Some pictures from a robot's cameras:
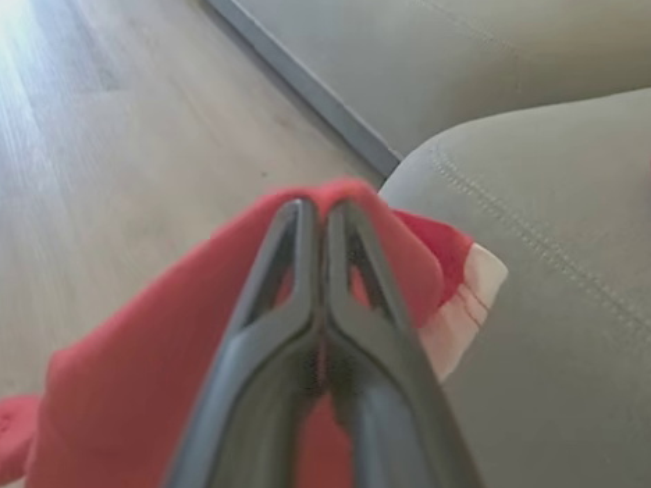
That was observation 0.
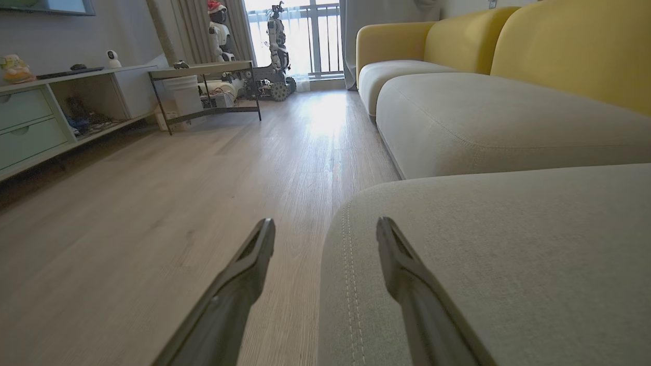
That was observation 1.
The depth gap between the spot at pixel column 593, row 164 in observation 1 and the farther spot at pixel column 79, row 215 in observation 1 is 22.7 inches.
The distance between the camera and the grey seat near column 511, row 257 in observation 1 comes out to 8.4 inches.
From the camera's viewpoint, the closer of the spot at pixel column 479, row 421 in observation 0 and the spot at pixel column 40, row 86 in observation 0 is the spot at pixel column 479, row 421 in observation 0.
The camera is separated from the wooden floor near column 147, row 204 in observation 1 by 42.0 inches.
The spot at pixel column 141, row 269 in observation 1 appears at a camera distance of 29.0 inches.
